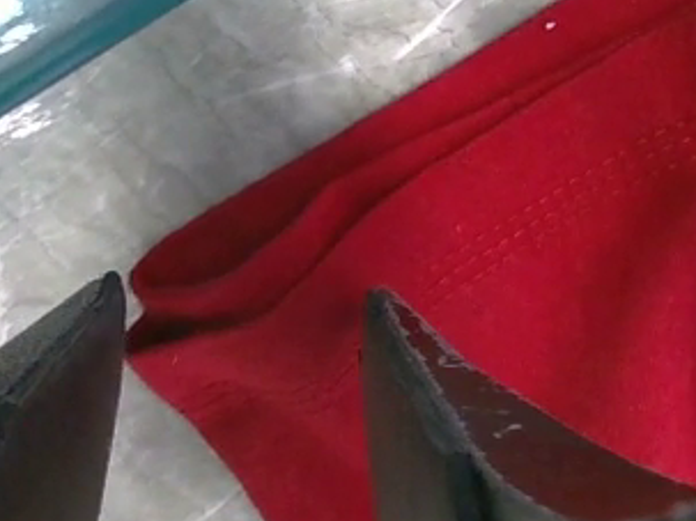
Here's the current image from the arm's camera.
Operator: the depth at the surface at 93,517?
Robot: Around 0.13 m
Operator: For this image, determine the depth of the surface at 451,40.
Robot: Around 0.16 m
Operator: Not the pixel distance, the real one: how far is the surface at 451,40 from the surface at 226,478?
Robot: Around 0.10 m
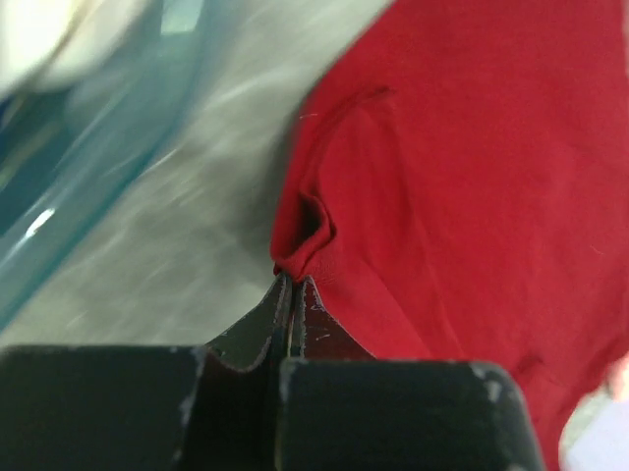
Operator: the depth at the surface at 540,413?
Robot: Around 0.37 m
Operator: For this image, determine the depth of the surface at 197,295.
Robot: Around 0.21 m
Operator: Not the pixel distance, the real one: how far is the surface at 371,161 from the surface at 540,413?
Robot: Around 0.32 m
